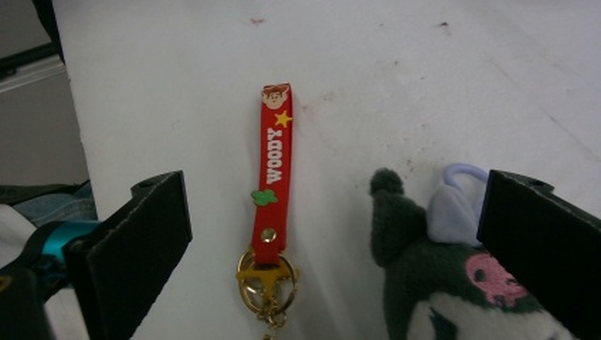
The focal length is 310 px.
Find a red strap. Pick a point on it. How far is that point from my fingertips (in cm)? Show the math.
Where the fingertips would meet: at (324, 193), depth ≈ 11.2 cm
Red strap: at (270, 197), depth ≈ 16.5 cm
Ahead = object depth - fingertip depth = 16.5 - 11.2 = 5.3 cm
Right of the fingertips ≈ -2.5 cm
Down from the fingertips ≈ 0.6 cm
Distance = √(ahead² + right² + down²) = √(5.3² + (-2.5)² + 0.6²) = 5.9 cm
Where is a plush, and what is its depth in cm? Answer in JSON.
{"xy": [454, 296], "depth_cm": 10.1}
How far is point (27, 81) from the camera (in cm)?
113.8
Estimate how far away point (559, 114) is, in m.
0.18
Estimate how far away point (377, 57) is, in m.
0.21
